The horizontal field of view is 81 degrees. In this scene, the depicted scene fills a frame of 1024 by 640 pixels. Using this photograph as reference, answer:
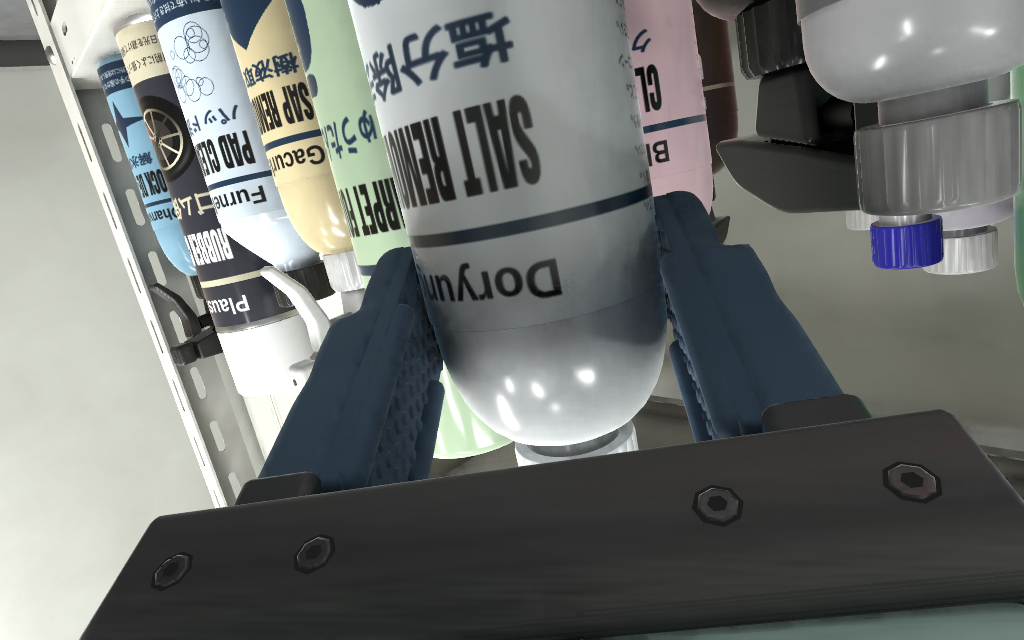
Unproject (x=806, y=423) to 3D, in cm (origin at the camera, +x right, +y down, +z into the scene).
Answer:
(3.7, 1.3, 7.4)

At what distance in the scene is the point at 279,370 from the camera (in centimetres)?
37.6

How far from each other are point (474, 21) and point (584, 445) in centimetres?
9.6

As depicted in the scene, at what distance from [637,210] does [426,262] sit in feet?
0.152

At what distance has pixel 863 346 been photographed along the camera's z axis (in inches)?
22.20

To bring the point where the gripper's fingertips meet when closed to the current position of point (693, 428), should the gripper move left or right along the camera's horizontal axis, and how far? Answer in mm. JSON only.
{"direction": "right", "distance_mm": 26}

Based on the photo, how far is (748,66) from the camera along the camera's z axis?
0.161 metres

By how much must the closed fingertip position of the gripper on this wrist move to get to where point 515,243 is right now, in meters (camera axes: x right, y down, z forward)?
(-0.007, -0.002, -0.036)

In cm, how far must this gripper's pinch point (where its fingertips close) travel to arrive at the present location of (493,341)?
3.5

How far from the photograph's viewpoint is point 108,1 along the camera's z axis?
304mm

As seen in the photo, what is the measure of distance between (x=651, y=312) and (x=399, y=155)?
0.209ft

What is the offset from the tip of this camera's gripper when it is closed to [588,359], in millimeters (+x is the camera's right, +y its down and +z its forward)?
(8, 21, -29)

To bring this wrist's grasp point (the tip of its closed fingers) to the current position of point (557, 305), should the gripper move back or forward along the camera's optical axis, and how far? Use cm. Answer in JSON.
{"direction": "back", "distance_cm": 3.3}

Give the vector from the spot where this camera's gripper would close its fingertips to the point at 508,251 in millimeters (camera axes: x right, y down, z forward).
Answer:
(-8, 0, -36)

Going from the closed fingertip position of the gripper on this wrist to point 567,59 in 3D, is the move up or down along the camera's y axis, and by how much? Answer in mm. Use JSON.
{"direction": "up", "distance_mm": 35}

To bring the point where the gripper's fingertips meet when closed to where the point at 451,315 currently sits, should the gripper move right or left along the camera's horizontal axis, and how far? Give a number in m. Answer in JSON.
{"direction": "left", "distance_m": 0.021}

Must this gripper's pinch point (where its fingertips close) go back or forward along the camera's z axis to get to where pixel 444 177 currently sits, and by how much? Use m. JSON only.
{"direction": "back", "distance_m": 0.036}

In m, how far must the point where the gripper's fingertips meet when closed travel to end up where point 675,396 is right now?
0.631

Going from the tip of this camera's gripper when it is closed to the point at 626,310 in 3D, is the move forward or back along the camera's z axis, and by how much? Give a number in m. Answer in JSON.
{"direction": "back", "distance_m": 0.028}

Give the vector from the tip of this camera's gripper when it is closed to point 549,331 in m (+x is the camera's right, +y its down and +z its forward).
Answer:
(0.000, 0.015, -0.032)
